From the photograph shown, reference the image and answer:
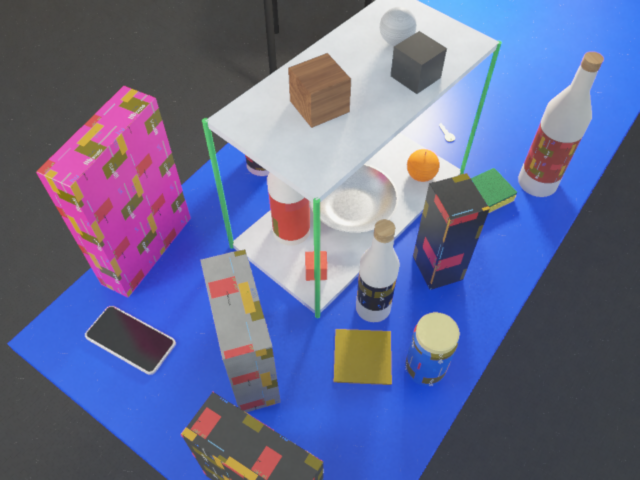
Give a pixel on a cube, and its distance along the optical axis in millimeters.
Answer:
(319, 89), 803 millimeters

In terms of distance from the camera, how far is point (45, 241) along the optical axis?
196.5 cm

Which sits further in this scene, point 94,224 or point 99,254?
point 99,254

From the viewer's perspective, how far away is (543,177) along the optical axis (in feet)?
3.742

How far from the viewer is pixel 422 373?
0.928 metres

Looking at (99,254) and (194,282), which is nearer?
(99,254)

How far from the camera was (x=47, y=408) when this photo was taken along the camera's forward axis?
1.654 metres

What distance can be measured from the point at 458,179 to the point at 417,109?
137 millimetres

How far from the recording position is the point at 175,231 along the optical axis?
1.120m

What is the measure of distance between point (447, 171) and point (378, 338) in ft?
1.275

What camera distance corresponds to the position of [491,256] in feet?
3.630

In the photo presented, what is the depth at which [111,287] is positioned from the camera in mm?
1059

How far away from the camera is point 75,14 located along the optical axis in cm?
263.9

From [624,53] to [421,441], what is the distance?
1055 millimetres

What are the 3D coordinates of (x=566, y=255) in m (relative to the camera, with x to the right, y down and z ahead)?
(0.779, 0.049, 1.934)

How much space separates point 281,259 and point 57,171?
408mm

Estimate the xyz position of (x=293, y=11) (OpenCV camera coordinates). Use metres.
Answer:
(-0.115, -0.989, 2.651)

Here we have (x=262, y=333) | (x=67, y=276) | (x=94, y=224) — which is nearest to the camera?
(x=262, y=333)
